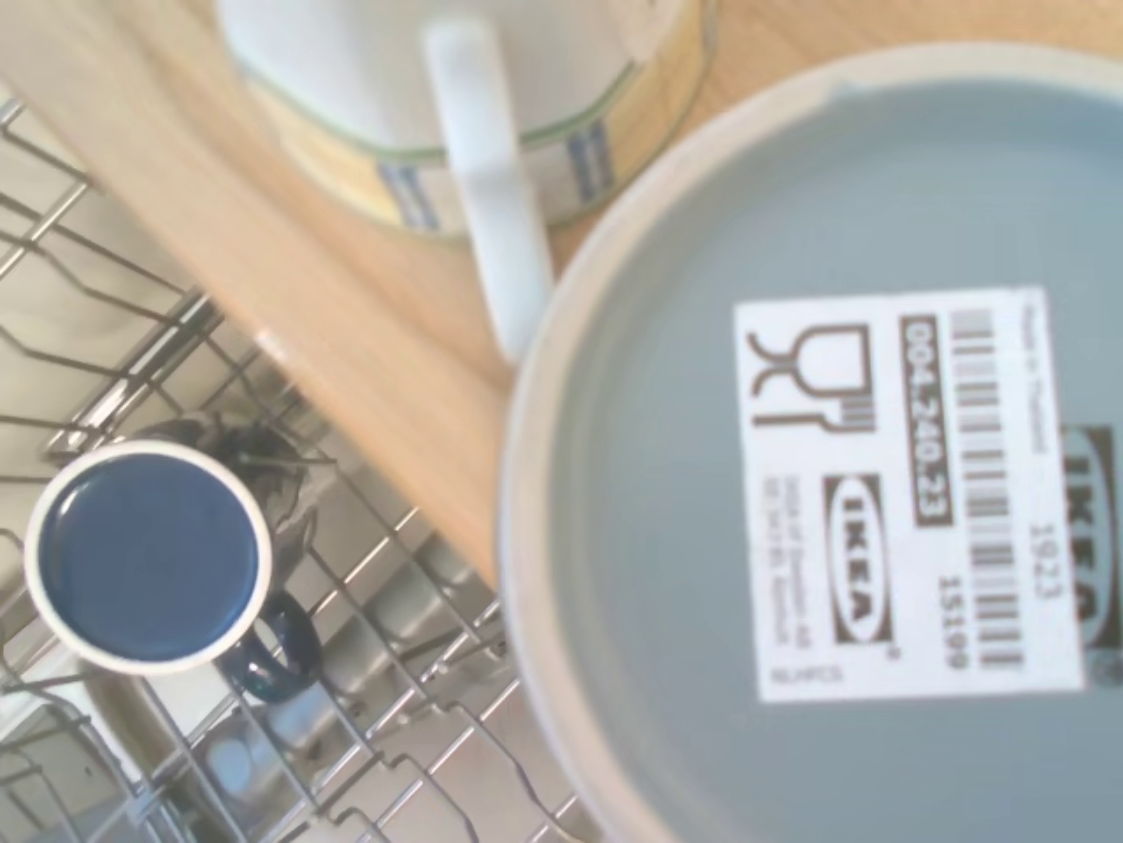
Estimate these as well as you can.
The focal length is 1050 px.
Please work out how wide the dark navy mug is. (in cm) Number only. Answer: 8.5
